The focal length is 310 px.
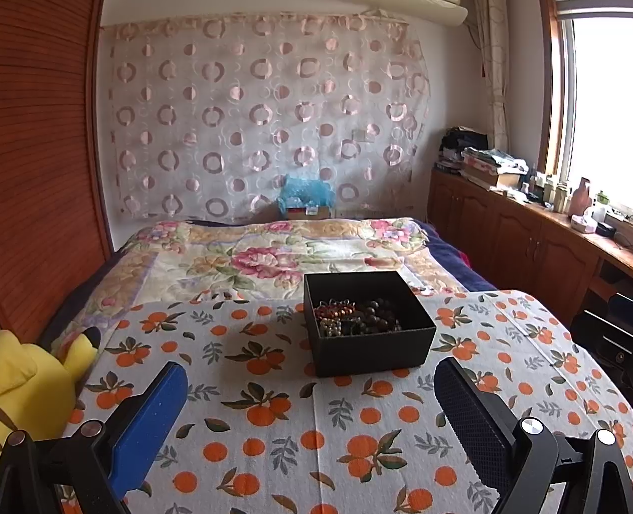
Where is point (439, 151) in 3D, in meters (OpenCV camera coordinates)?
(0.951, -0.825, 2.165)

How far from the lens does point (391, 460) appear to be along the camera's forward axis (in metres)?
0.220

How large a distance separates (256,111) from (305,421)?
1.999 metres

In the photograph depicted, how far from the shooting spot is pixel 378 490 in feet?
0.633

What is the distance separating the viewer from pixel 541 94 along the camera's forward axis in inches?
55.51

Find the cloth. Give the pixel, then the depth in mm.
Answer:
[292,462], 217 mm

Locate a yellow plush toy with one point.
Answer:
(11, 406)

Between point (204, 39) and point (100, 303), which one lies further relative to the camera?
point (204, 39)

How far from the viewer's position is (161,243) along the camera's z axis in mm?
1212

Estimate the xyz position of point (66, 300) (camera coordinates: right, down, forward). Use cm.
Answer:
(-81.9, 12.7, 76.0)

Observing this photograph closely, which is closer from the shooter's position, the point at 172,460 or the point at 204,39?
the point at 172,460

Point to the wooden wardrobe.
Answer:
(11, 161)

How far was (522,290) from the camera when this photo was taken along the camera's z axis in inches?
53.98

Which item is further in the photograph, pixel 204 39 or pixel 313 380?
pixel 204 39

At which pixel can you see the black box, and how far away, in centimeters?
[370,344], 29.5 centimeters

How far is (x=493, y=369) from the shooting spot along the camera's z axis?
1.033 ft

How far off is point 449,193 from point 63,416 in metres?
2.324

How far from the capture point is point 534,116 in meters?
1.520

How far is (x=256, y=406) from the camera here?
0.270 metres

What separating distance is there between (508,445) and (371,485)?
19.9 cm

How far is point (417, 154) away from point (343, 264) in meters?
1.407
